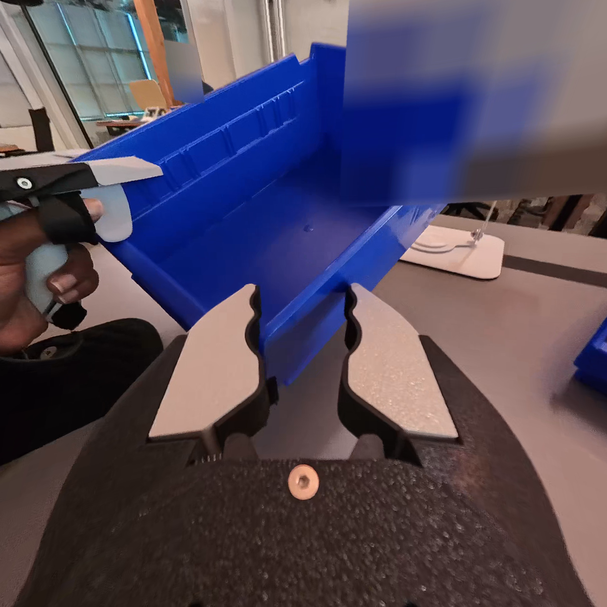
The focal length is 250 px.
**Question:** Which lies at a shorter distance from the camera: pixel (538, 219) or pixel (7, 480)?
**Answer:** pixel (7, 480)

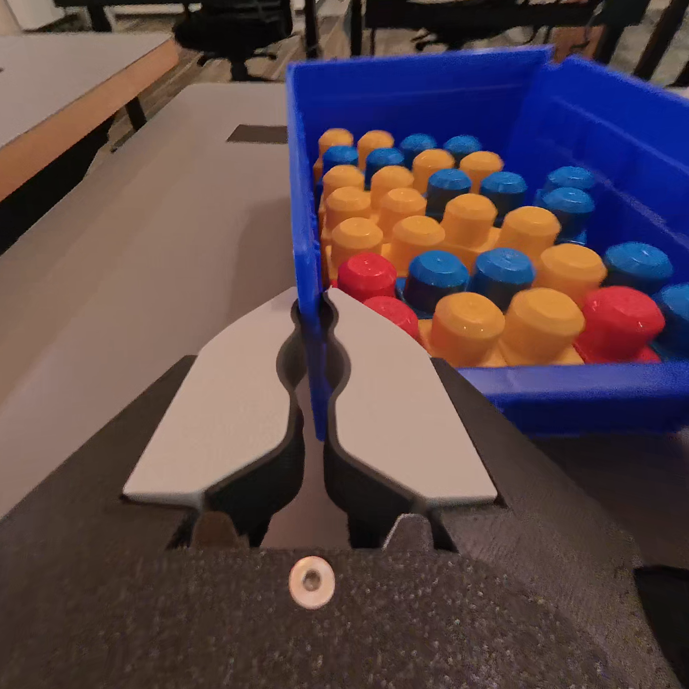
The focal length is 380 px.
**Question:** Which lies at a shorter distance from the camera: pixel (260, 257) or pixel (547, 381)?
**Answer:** pixel (547, 381)

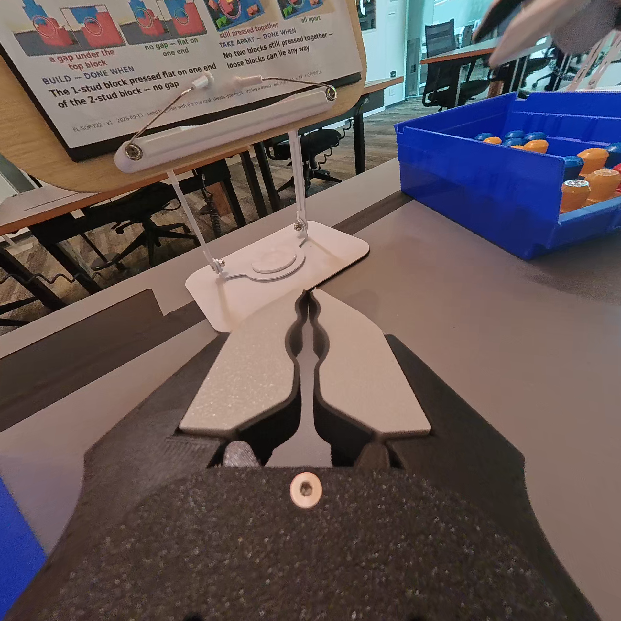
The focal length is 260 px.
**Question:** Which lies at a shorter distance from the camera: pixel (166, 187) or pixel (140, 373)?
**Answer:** pixel (140, 373)

